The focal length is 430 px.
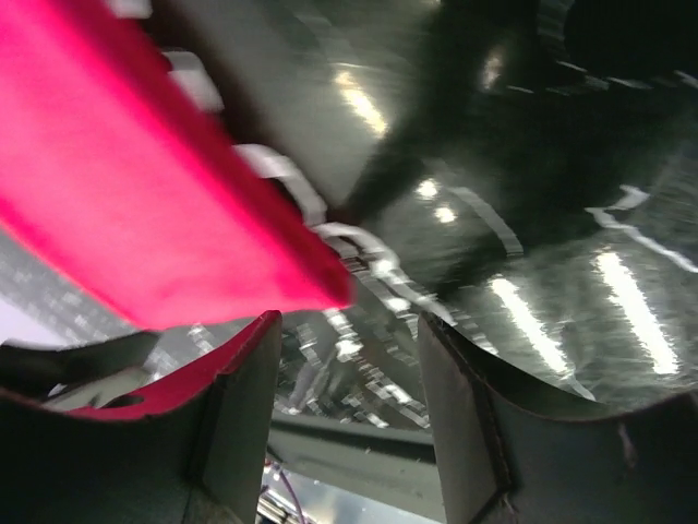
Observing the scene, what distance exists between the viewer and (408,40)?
85 mm

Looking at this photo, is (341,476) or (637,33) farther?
(341,476)

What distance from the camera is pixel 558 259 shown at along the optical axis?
0.108 m

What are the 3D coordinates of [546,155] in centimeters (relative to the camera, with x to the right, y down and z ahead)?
(4.1, -2.3, 9.0)

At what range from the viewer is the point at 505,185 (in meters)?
0.099

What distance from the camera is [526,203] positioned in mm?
101

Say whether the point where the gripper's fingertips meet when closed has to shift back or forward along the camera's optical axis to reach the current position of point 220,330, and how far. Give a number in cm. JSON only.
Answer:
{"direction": "forward", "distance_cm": 12.4}

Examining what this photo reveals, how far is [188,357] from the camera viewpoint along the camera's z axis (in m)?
0.371

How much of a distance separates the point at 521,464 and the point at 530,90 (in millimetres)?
66

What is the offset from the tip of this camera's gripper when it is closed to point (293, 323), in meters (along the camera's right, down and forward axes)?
(-0.028, 0.009, 0.064)

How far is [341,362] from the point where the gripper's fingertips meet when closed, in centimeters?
7.9

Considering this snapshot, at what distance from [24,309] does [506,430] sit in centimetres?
75.2

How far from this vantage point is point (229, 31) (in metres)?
0.103

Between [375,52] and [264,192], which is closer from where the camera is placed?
[375,52]

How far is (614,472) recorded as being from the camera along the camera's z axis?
4.5 centimetres

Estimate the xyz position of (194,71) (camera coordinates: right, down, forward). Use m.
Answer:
(-0.044, -0.054, 0.118)

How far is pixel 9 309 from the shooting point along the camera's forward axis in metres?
0.667

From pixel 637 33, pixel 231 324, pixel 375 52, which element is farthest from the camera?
pixel 231 324

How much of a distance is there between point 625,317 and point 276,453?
1.597ft

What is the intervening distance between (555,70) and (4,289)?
71.8 cm

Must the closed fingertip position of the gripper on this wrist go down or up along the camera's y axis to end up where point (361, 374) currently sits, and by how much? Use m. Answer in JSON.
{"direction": "down", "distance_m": 0.036}

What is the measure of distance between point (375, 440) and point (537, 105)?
0.907 ft

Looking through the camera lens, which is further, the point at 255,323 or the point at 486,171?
the point at 255,323

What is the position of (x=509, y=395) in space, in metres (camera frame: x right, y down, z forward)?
(0.029, 0.024, 0.078)

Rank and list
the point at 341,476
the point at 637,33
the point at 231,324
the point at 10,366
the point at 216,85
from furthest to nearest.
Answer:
1. the point at 341,476
2. the point at 10,366
3. the point at 231,324
4. the point at 216,85
5. the point at 637,33

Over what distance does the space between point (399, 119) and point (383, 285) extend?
2.63 inches

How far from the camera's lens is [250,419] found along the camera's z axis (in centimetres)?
10.5
